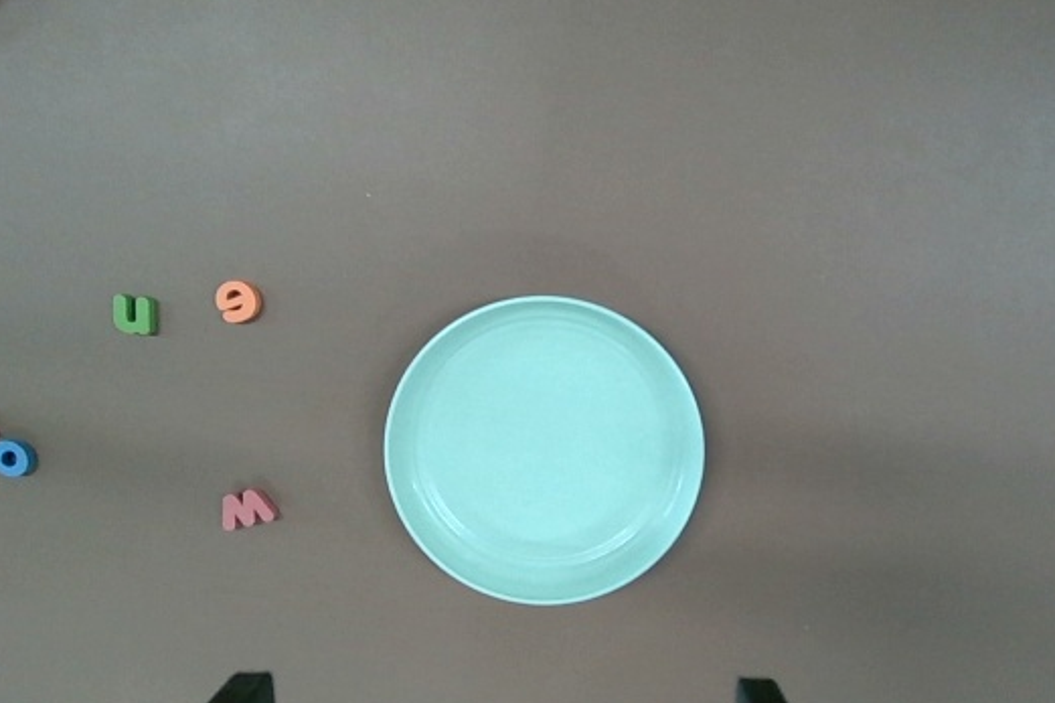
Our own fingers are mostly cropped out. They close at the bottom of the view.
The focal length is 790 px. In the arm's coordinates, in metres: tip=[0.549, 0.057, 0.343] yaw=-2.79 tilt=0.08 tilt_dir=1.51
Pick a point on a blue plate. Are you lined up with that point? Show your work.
Blue plate: pixel (543, 438)
Spot straight below the gripper: (559, 401)
Gap right in the picture ~ -0.010 m
Gap up in the picture ~ -0.025 m
Picture right, in the arm's axes = (cos(yaw), sin(yaw)) = (cos(-2.79), sin(-2.79)) = (-0.939, -0.344)
Picture up, in the arm's axes = (-sin(yaw), cos(yaw)) = (0.344, -0.939)
Move = gap right * picture right + gap up * picture up = -0.010 * (-0.939, -0.344) + (-0.025) * (0.344, -0.939) = (0.001, 0.027) m
Target = tip + move = (0.549, 0.057) + (0.001, 0.027) = (0.550, 0.084) m
Distance to move = sqrt(0.001**2 + 0.027**2) = 0.027 m
Lined up (within 0.02 m)? 0.027 >= 0.02, so no
